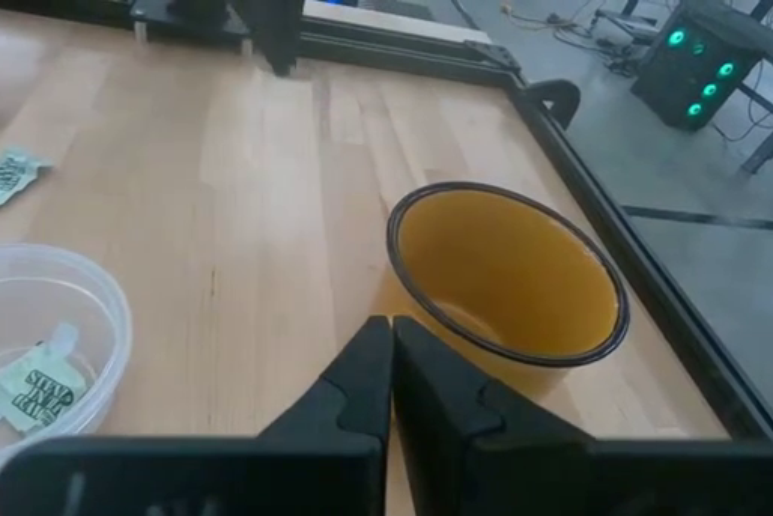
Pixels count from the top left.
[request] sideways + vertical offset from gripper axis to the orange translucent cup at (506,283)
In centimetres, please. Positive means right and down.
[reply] 8.2, 4.7
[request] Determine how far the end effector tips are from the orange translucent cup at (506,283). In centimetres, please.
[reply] 18.6
